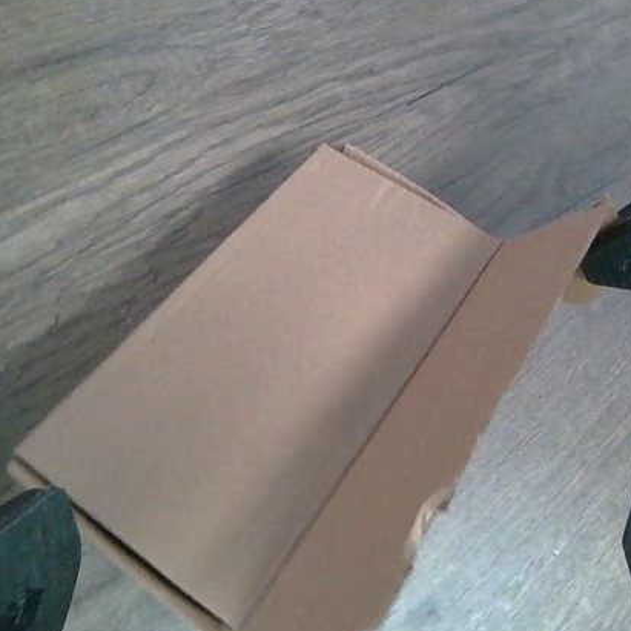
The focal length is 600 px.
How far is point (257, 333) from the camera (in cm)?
21.3
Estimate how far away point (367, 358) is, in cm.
21.1
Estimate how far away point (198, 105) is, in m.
0.31
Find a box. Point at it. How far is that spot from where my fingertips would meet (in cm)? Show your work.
Where the fingertips would meet: pixel (352, 522), depth ≈ 9.5 cm
Box: pixel (261, 455), depth ≈ 19.1 cm
Ahead = object depth - fingertip depth = 19.1 - 9.5 = 9.6 cm
Right of the fingertips ≈ -2.8 cm
Down from the fingertips ≈ 1.4 cm
Total distance = √(ahead² + right² + down²) = √(9.6² + (-2.8)² + 1.4²) = 10.1 cm
